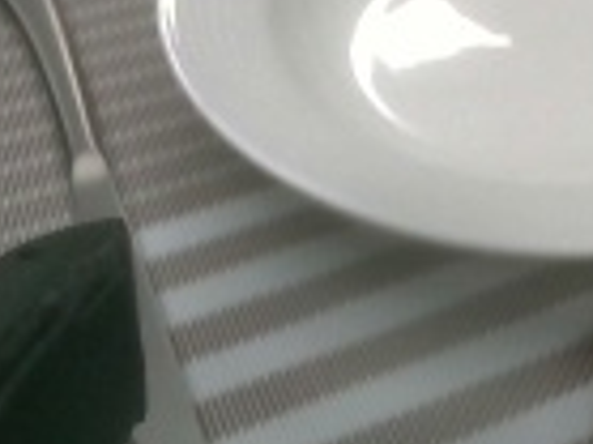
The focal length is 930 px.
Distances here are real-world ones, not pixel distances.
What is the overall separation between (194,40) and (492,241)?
0.332 ft

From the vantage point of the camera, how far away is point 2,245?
252 millimetres

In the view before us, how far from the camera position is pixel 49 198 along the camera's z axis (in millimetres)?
262

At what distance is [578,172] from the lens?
0.809 ft

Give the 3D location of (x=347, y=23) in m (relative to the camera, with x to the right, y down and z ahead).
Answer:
(0.017, -0.062, 0.291)

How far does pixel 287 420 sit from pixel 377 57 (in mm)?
122

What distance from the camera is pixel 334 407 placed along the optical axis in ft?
0.69

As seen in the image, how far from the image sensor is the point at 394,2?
0.982 ft

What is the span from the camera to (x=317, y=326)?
22.7cm

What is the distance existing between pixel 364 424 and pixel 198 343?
0.04 m

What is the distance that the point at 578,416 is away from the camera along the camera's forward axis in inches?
8.07

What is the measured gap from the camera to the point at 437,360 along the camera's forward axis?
0.714 feet

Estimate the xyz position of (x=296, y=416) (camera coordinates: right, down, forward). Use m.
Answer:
(0.001, 0.044, 0.212)

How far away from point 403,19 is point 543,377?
133 millimetres

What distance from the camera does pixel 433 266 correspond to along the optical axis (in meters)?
0.24

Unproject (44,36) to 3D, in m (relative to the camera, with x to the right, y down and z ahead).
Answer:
(-0.078, -0.059, 0.305)
